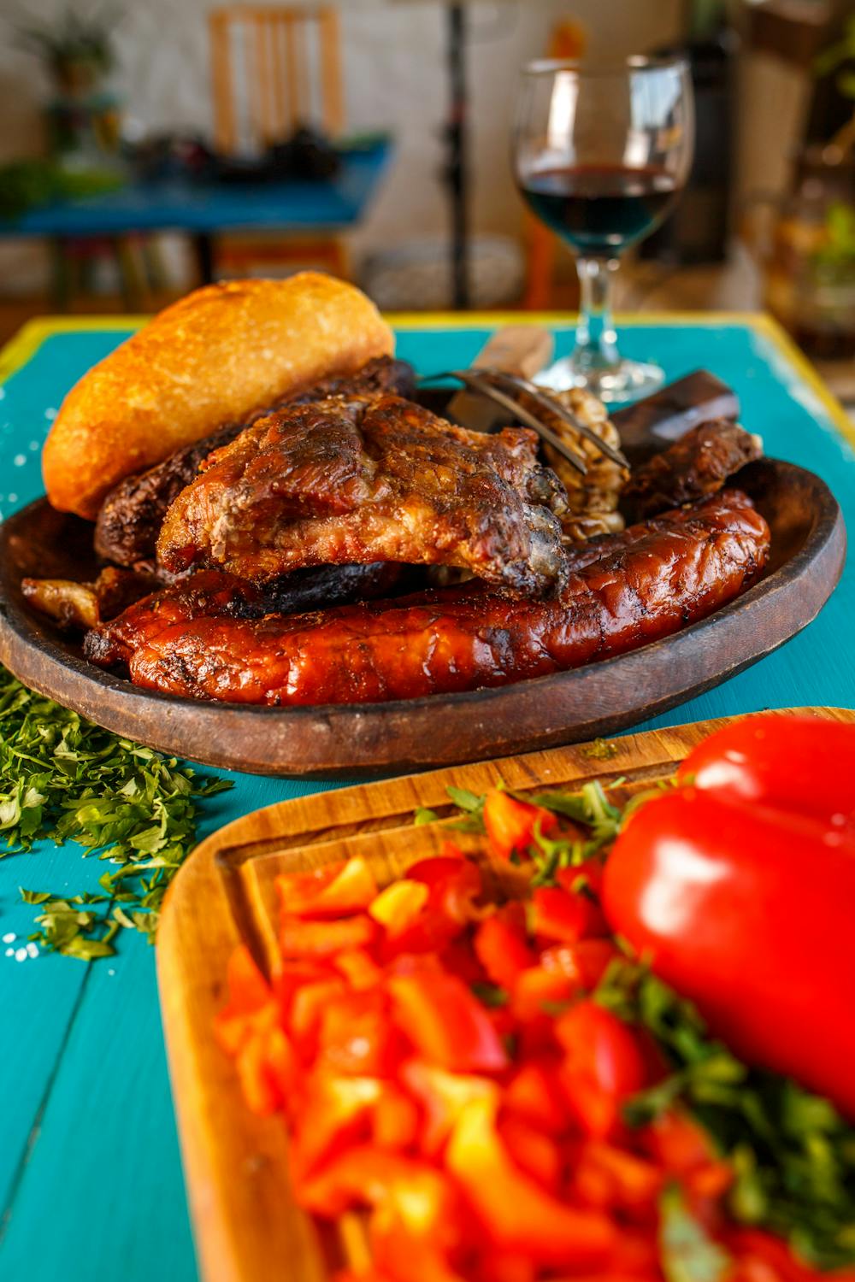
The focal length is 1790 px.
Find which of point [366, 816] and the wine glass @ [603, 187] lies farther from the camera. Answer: The wine glass @ [603, 187] sits farther back.
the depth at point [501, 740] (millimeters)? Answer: About 551 millimeters.
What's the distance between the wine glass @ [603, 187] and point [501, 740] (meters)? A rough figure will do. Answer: approx 0.37 meters
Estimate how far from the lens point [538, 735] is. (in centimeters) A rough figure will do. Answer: Approximately 55 centimeters.
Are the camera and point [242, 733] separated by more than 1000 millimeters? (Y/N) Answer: N
